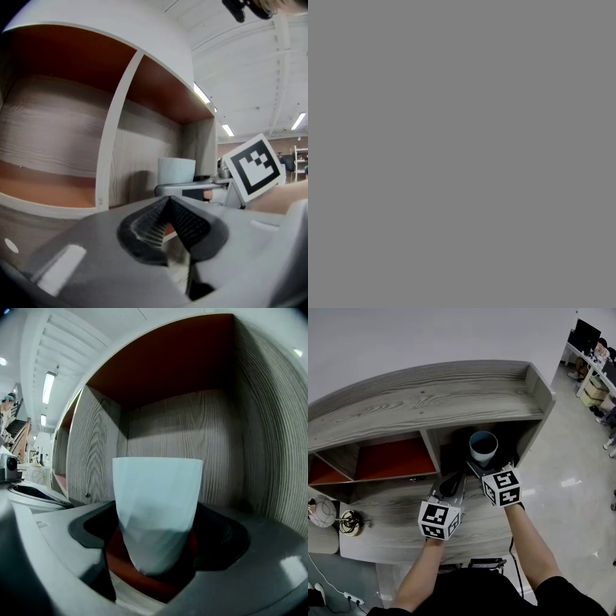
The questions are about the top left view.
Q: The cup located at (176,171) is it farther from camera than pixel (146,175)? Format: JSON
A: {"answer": false}
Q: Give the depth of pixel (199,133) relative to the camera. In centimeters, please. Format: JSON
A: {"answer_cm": 26.5}
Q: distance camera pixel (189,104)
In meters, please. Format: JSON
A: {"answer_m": 0.207}
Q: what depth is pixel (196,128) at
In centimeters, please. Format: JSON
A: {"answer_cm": 28.0}
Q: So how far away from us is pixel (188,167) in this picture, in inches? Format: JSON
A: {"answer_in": 5.9}
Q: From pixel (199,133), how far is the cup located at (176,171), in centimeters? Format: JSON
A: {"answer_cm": 18.6}
